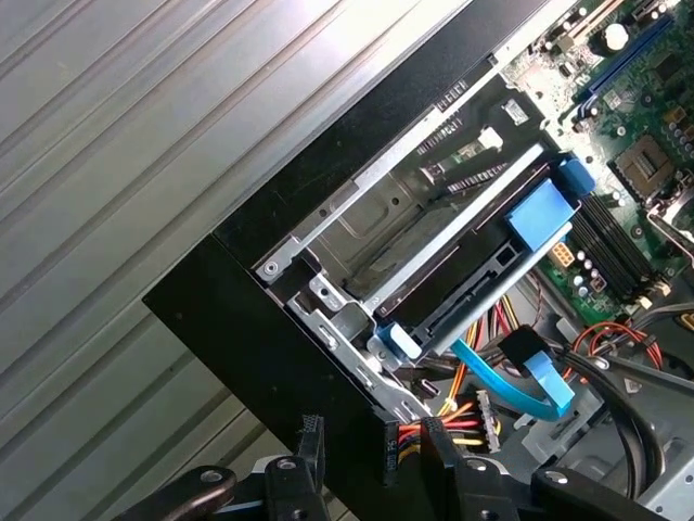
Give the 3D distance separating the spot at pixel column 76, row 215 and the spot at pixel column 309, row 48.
About 21.5 centimeters.

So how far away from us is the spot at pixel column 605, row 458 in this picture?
About 31.0 centimeters.

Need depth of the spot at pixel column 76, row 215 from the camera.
About 31.2 centimeters.

